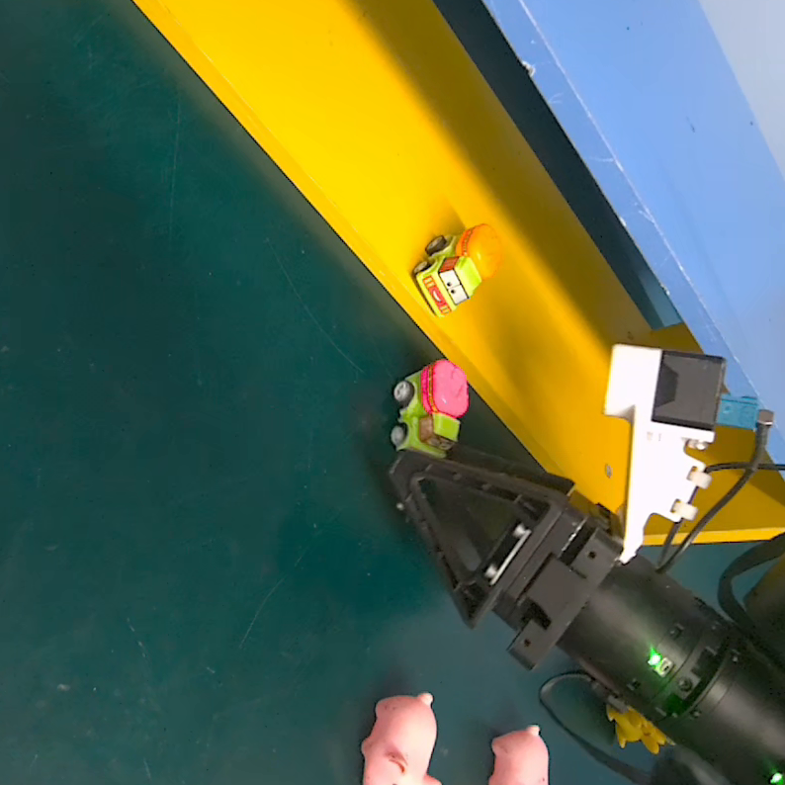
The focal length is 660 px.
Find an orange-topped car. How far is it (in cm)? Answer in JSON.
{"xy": [457, 269], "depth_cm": 36.5}
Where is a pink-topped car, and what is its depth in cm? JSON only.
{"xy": [432, 407], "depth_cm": 34.5}
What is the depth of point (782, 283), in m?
0.395
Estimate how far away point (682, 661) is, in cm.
26.7
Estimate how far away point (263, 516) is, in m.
0.303
